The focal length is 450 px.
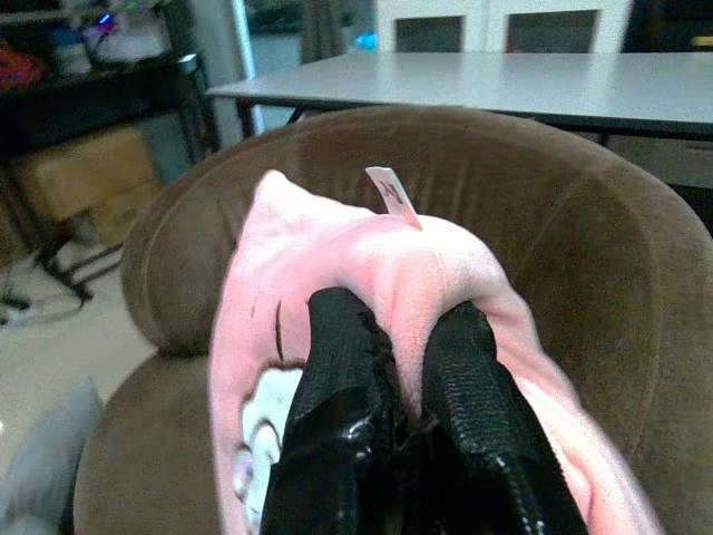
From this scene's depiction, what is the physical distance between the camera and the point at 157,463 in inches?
22.61

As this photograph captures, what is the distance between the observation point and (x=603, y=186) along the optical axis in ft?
1.751

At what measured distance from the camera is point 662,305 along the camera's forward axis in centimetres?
42.7

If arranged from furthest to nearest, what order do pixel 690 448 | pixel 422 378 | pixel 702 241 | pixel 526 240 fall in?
pixel 526 240 → pixel 702 241 → pixel 690 448 → pixel 422 378

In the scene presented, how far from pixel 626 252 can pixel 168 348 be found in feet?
2.206

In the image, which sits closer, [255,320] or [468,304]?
[468,304]

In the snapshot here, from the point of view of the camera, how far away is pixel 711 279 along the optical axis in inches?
16.73

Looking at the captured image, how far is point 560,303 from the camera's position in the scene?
1.726 feet

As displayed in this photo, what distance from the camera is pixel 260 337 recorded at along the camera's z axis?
14.8 cm

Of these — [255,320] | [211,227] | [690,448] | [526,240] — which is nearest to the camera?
[255,320]

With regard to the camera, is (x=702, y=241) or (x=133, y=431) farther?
(x=133, y=431)

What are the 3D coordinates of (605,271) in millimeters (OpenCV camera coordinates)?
(270, 8, 488)

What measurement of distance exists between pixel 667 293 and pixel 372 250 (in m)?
0.453

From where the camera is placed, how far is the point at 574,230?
1.754ft

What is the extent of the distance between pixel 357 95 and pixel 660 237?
0.624 meters

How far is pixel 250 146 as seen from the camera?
78.5 centimetres

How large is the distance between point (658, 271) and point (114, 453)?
691 mm

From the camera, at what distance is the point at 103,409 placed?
715 mm

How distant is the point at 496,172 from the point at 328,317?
596mm

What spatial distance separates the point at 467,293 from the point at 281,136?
0.761 meters

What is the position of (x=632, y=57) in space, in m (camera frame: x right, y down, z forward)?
(0.633, -0.474, 1.031)

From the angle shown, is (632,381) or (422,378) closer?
(422,378)

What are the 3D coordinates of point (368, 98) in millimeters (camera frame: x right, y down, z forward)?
(23, -320, 873)
